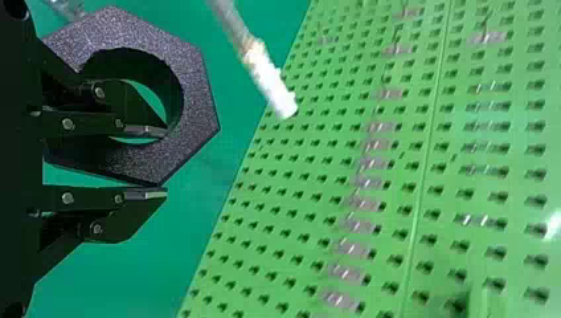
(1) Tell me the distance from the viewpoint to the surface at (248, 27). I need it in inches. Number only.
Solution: 33.7
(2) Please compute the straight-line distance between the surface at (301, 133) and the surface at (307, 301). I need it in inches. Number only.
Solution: 16.9
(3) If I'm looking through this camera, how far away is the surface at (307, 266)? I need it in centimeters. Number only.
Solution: 60.7
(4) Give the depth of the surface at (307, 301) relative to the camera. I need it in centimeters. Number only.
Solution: 57.1
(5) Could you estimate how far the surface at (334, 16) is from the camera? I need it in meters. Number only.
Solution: 1.002
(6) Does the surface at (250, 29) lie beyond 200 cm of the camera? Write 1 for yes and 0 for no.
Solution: 0
